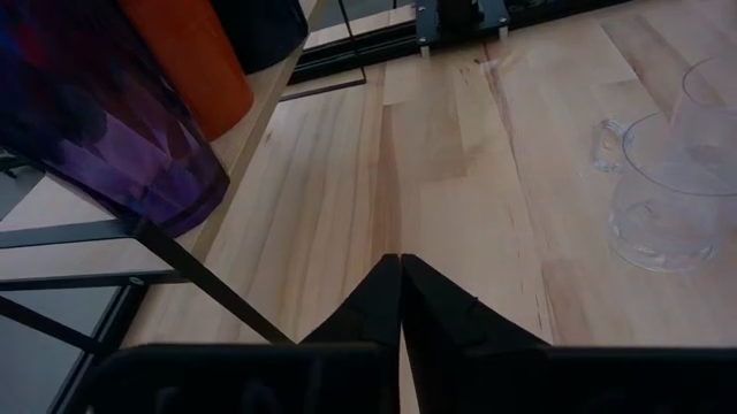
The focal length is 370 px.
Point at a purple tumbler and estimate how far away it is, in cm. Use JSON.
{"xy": [96, 119], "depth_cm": 15.8}
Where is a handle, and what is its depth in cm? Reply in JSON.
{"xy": [607, 166], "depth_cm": 32.7}
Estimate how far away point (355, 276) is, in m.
0.330
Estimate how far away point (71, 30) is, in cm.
14.5
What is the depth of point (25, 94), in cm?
14.3
